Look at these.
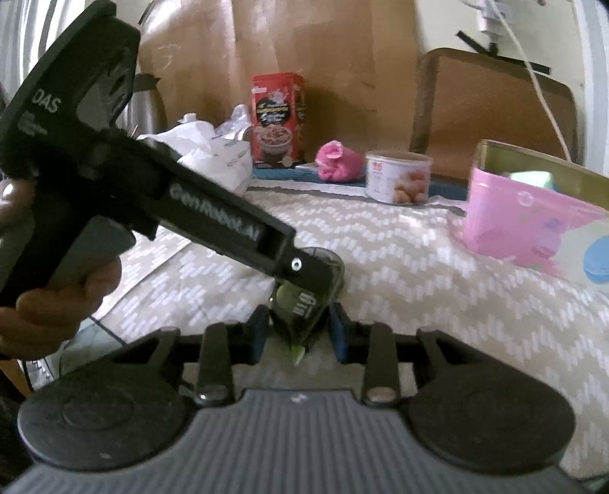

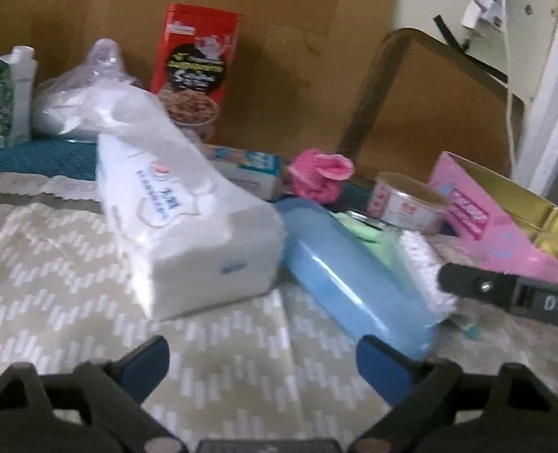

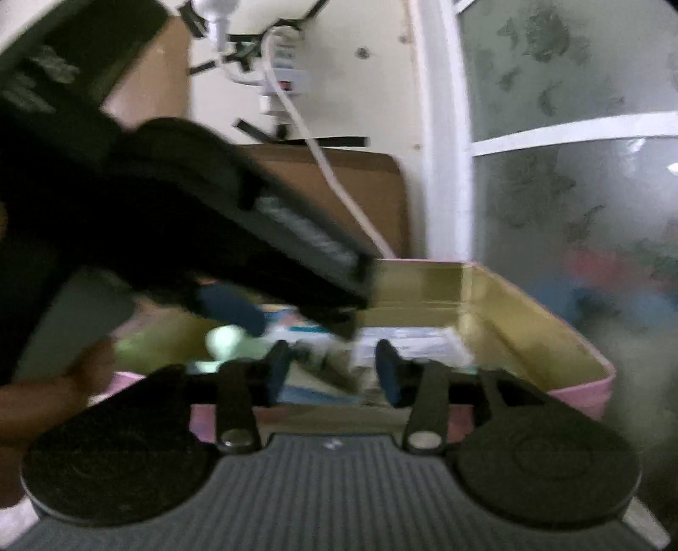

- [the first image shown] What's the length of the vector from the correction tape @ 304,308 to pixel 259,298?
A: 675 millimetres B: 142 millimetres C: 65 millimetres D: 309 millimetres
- C
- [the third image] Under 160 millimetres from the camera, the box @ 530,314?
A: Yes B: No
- B
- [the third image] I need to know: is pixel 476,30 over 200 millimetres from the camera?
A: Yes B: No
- A
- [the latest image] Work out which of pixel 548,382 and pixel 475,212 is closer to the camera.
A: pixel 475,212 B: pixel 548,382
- B
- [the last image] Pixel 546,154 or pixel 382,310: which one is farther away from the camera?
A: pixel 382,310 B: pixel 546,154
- A
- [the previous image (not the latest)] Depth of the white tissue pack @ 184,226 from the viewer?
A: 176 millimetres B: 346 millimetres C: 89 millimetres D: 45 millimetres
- A
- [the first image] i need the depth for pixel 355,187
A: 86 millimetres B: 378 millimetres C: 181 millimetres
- B
